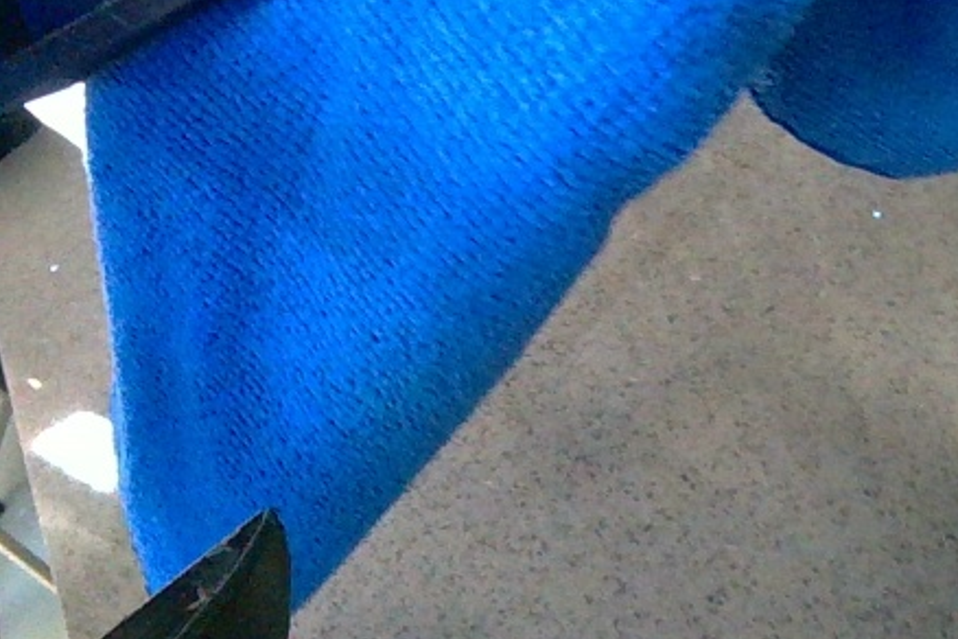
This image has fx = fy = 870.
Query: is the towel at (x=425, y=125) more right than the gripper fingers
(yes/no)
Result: No
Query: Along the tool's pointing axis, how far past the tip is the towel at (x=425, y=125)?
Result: 4.1 cm
